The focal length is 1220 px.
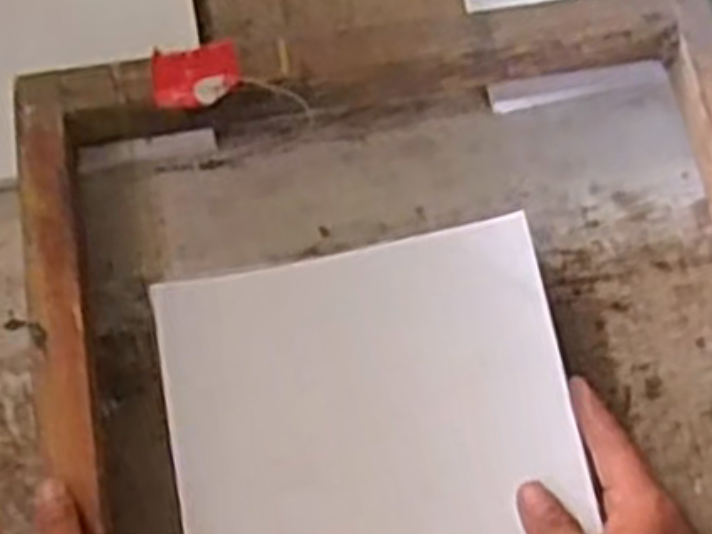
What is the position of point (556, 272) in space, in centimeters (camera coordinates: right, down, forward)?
(11.1, 0.3, 67.1)

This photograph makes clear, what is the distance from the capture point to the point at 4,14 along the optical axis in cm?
70.2

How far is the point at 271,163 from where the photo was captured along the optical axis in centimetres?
69.8

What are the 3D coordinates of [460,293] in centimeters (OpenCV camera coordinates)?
(5.5, 1.3, 64.2)

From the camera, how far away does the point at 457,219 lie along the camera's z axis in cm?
68.0

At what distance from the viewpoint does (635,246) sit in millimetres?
677

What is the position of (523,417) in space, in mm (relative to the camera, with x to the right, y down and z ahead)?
(84, 75, 621)

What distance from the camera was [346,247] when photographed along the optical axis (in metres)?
0.68

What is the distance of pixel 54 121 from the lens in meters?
0.65

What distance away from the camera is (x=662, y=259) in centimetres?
67.5

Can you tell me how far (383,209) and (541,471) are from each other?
0.17 meters

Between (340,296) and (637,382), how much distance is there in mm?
163

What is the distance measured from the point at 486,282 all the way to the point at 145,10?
262mm

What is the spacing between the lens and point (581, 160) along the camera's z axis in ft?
2.29

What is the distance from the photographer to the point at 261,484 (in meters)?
0.61
